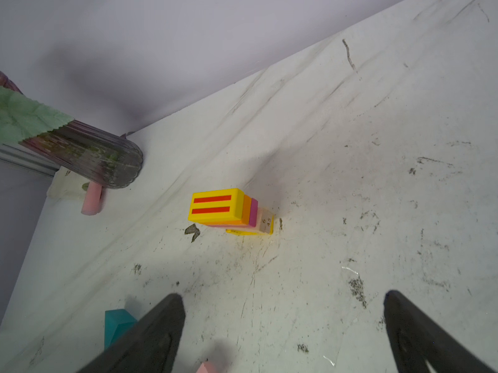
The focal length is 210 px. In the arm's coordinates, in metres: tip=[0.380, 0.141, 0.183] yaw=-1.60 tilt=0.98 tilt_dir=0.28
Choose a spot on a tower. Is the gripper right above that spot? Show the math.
Tower: at (224, 210)
Where the gripper would land: (341, 293)
Error right in the picture ≈ -0.085 m
Error up in the picture ≈ 0.070 m
Picture right, in the arm's axes = (cos(yaw), sin(yaw)) = (cos(-1.60), sin(-1.60)) = (-0.029, -1.000)
Picture up, in the arm's axes = (-sin(yaw), cos(yaw)) = (1.000, -0.029)
Move = error right × picture right + error up × picture up = -0.085 × (-0.029, -1.000) + 0.070 × (1.000, -0.029) = (0.072, 0.083) m
Target = tip + move = (0.380, 0.141) + (0.072, 0.083) = (0.452, 0.224) m
Distance to move = √(0.072² + 0.083²) = 0.110 m
Lined up (within 0.02 m)? 0.110 ≥ 0.02, so no
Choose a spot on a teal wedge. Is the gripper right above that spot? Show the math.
Teal wedge: at (116, 324)
Where the gripper would land: (341, 293)
Error right in the picture ≈ -0.311 m
Error up in the picture ≈ -0.037 m
Picture right, in the arm's axes = (cos(yaw), sin(yaw)) = (cos(-1.60), sin(-1.60)) = (-0.029, -1.000)
Picture up, in the arm's axes = (-sin(yaw), cos(yaw)) = (1.000, -0.029)
Move = error right × picture right + error up × picture up = -0.311 × (-0.029, -1.000) + (-0.037) × (1.000, -0.029) = (-0.028, 0.312) m
Target = tip + move = (0.380, 0.141) + (-0.028, 0.312) = (0.352, 0.453) m
Distance to move = √((-0.028)² + 0.312²) = 0.313 m
Lined up (within 0.02 m)? 0.313 ≥ 0.02, so no
